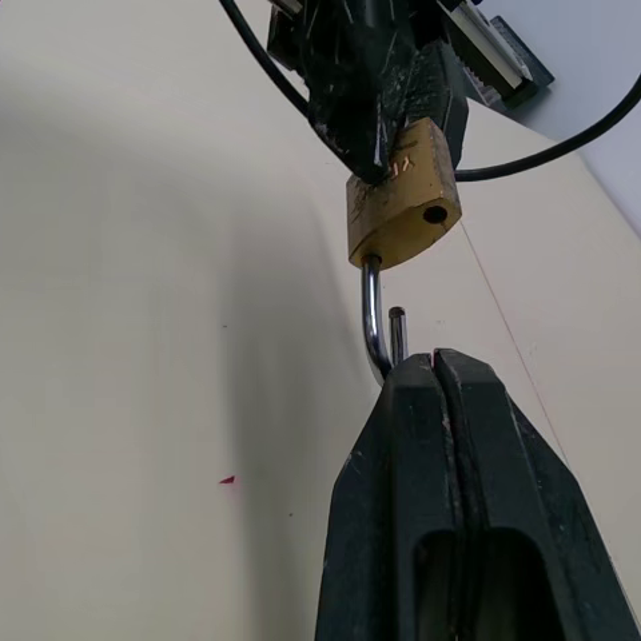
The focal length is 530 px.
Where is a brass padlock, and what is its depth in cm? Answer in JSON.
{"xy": [403, 199], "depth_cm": 11.5}
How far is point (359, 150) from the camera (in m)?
0.114
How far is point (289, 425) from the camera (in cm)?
23.1
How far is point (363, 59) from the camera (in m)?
0.110
